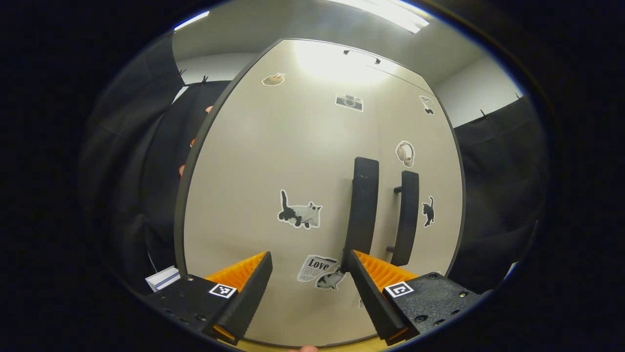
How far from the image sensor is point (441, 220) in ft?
0.618

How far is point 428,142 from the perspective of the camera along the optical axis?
221 millimetres

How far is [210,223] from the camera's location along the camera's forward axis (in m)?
0.147

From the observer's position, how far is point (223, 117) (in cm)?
18.2

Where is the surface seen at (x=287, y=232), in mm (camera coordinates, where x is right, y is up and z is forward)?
(-26, -67, 160)

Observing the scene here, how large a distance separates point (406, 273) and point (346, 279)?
0.100 m

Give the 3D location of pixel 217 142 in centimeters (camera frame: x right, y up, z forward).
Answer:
(-12.2, 5.4, 17.2)

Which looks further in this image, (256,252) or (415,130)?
(415,130)

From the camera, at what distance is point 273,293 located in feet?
0.450

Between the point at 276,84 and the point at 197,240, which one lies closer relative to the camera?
the point at 197,240

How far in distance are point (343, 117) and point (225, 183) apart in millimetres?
185

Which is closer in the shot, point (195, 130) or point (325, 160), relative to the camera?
point (325, 160)

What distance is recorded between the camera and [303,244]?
6.26 inches

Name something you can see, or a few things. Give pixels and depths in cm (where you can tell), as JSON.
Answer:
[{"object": "beige cabinet", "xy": [293, 161], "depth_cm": 18.0}, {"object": "white box", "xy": [163, 278]}]

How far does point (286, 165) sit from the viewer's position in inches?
6.98

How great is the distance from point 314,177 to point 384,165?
0.097 metres

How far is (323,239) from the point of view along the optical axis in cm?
16.3

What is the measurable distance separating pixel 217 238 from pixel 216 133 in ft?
0.495
